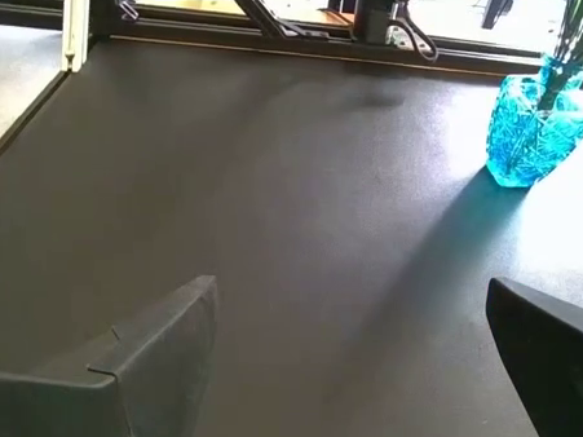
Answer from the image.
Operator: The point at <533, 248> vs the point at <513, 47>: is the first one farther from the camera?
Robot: no
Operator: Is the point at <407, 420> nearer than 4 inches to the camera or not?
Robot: no
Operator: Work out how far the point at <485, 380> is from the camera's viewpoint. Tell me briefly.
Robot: The scene depth at the point at <485, 380> is 10 inches.
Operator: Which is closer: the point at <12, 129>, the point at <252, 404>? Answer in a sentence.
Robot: In the comparison between the point at <12, 129> and the point at <252, 404>, the closer to the camera is the point at <252, 404>.
